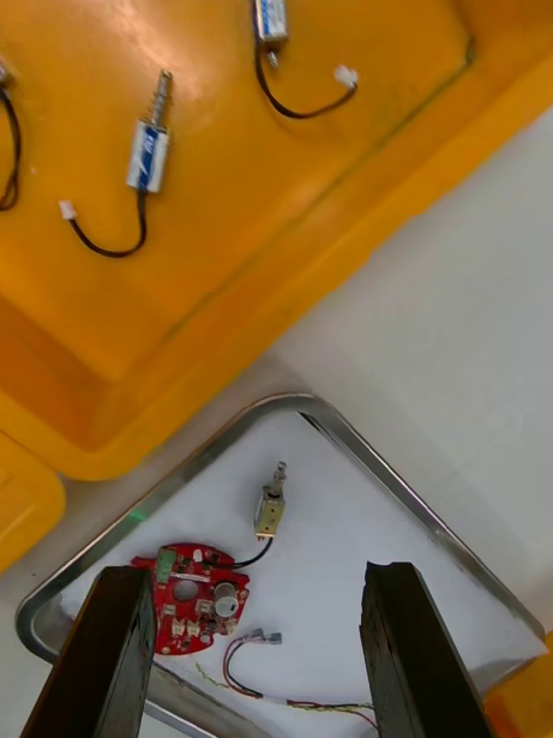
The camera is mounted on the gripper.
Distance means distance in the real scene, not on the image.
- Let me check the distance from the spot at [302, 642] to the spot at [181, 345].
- 28 cm.
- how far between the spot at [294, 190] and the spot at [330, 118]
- 4 cm.
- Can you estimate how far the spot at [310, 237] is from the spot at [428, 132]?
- 7 cm.
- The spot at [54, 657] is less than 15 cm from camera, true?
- No.
